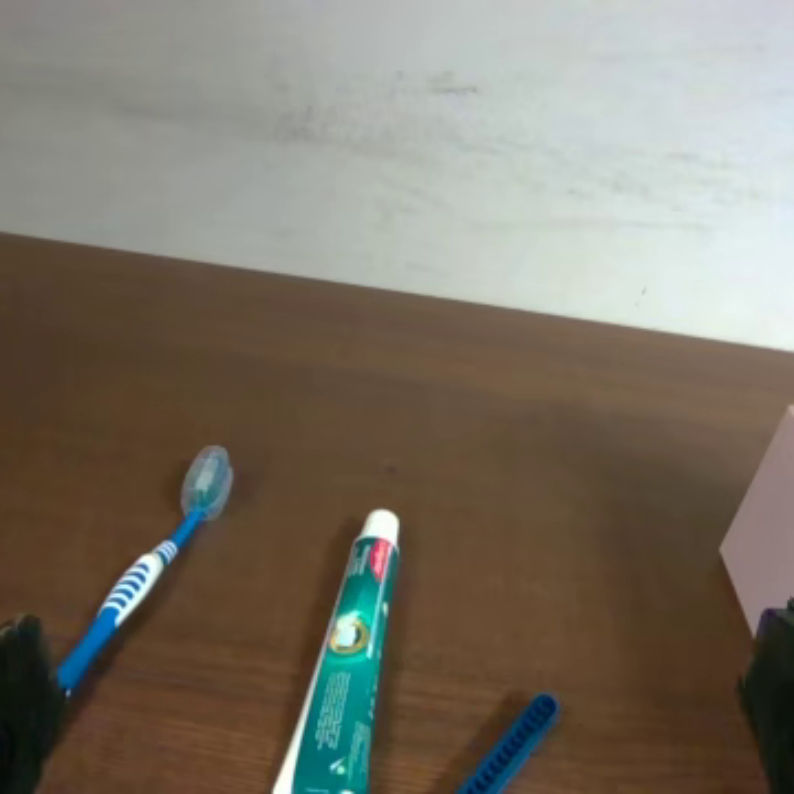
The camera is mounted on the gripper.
> In this wrist-cam shot, should you move up or down to point straight at the teal Colgate toothpaste tube at <329, 748>?
down
> What's the lateral misalignment of the teal Colgate toothpaste tube at <329, 748> relative to the jaws? Roughly is fine.
left by 26 millimeters
> how far do I still have to push forward to be even with the teal Colgate toothpaste tube at <329, 748>
Roughly is fine.
roughly 96 millimeters
> How far does the toothbrush at <212, 475> sit to either side of the jaws? Roughly is fine.
left by 96 millimeters
> What is the depth gap between the gripper fingertips and the toothbrush at <212, 475>, along the approach direction only? Roughly is fine.
roughly 229 millimeters
